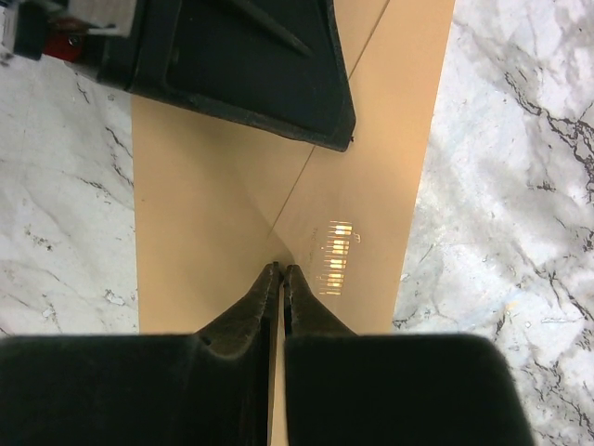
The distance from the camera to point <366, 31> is 13 cm.
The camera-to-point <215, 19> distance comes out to 8 cm.
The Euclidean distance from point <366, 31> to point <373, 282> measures 10 cm.
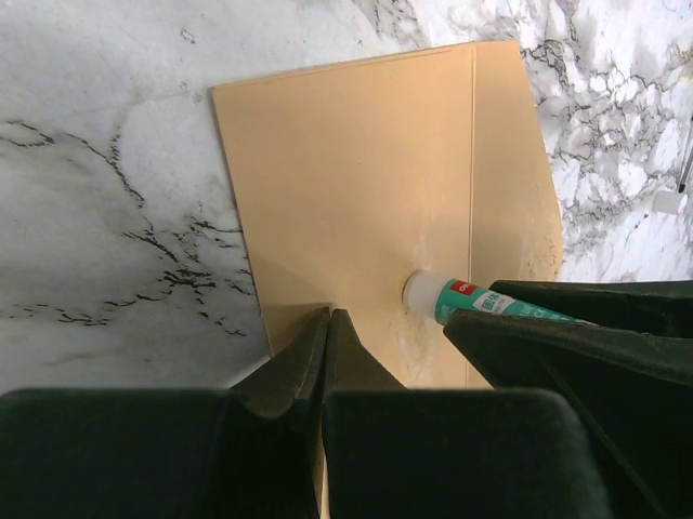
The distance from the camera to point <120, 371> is 11 cm.
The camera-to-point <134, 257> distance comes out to 11 cm.
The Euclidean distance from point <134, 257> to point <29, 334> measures 3 cm.
